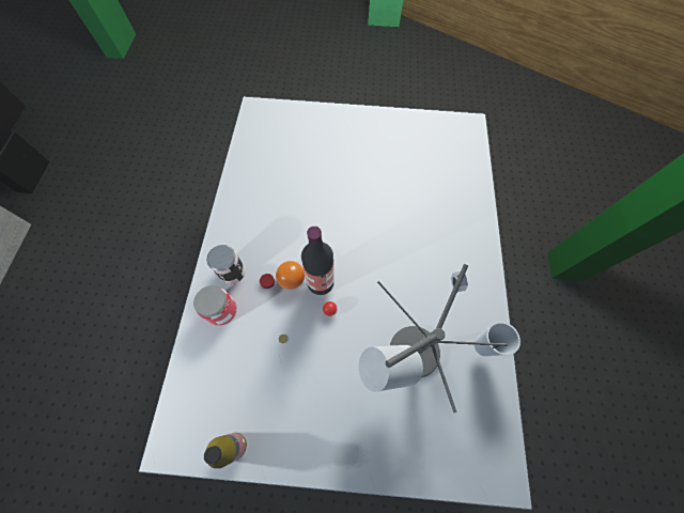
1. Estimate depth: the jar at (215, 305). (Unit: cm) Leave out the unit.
82.4
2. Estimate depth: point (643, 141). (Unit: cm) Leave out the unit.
211.4
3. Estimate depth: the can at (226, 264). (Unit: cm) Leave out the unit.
85.5
